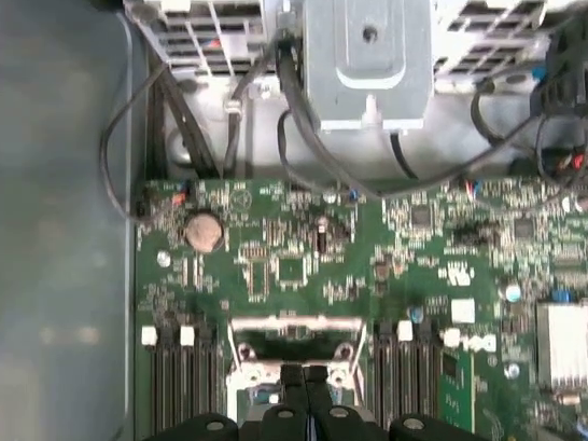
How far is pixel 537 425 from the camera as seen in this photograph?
24.1cm

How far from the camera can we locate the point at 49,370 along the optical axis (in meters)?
0.15

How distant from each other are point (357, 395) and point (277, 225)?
0.337 feet

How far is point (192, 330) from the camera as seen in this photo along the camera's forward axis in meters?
0.22

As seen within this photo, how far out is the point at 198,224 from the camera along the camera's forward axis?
0.23 meters

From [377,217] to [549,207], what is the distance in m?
0.10

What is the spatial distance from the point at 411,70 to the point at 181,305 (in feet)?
0.55

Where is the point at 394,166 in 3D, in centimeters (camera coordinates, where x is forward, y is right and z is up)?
(25.6, 6.0, 3.2)

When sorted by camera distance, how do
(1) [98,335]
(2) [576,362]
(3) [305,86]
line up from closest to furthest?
(3) [305,86] < (1) [98,335] < (2) [576,362]

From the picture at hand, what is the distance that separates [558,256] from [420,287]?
80mm

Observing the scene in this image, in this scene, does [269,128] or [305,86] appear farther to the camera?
[269,128]

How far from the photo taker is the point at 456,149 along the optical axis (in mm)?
259

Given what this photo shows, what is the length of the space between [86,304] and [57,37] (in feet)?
0.37

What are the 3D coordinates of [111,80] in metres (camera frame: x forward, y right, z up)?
(0.213, -0.093, 0.072)

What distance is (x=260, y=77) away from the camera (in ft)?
0.82

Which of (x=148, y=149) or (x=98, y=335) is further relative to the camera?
(x=148, y=149)

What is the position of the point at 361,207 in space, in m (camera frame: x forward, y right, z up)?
(0.244, 0.038, 0.007)

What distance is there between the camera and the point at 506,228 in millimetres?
245

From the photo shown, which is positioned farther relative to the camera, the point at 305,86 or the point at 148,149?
the point at 148,149

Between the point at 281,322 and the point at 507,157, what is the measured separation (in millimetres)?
166

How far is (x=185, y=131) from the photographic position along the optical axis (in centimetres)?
25.1

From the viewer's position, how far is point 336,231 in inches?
9.52

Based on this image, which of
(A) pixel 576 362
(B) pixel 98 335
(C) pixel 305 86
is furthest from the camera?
(A) pixel 576 362
